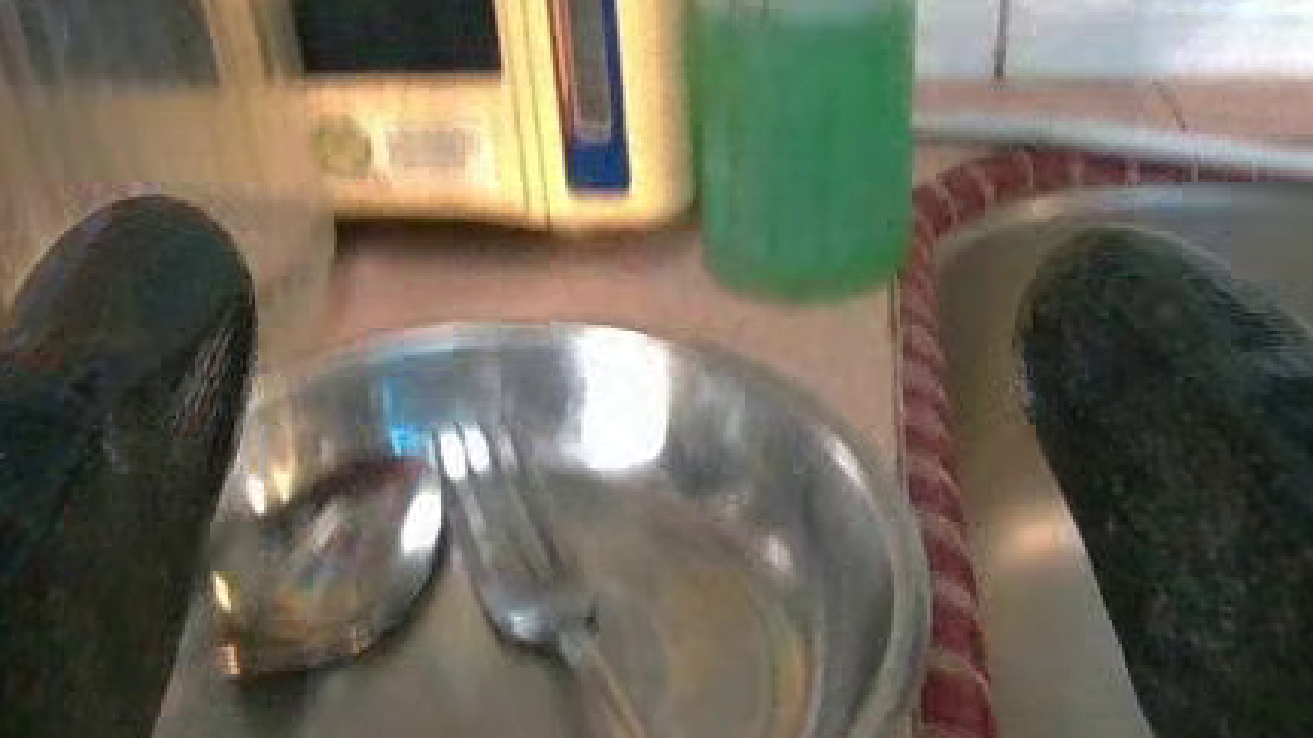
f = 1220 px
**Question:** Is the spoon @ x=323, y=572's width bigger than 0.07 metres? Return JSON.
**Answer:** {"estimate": false}

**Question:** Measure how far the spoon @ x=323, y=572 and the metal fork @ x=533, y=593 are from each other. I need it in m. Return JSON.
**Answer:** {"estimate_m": 0.042}

